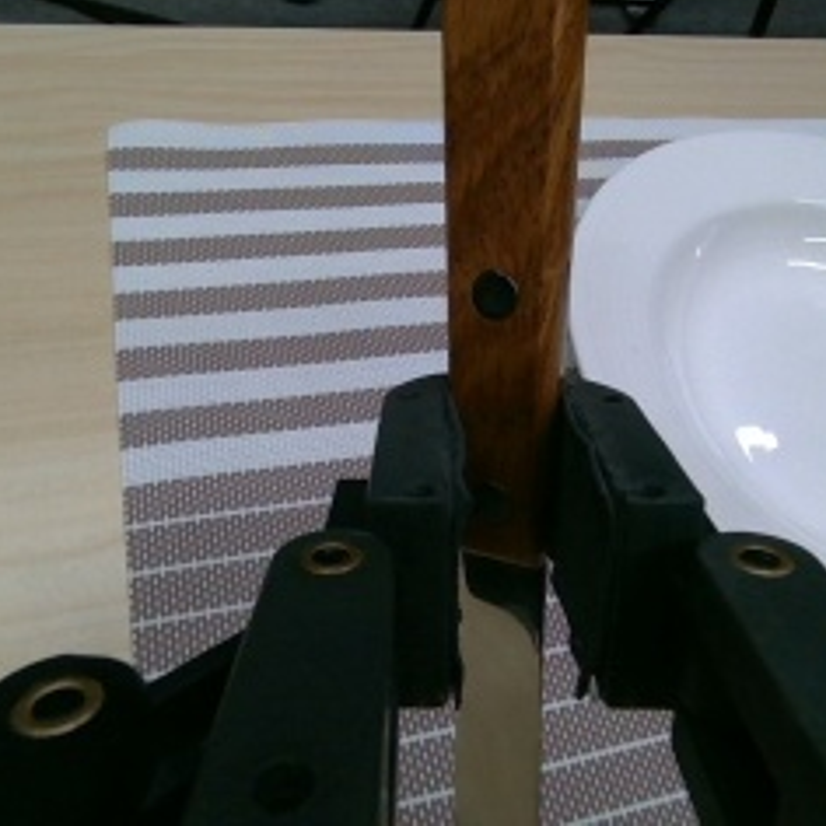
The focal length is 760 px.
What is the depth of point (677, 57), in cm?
37.2
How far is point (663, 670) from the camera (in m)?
0.081
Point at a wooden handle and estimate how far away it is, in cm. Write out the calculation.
Position in the image: (516, 176)
Edges: (449, 276), (565, 276)
Apparent size = 565 − 449 = 116 px
Real size ≈ 1.3 cm
Depth = focal length × real size / apparent size = 760 × 1.3 / 116 = 8.5 cm
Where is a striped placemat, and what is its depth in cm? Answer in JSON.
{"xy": [278, 271], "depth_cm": 24.9}
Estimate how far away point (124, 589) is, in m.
0.183
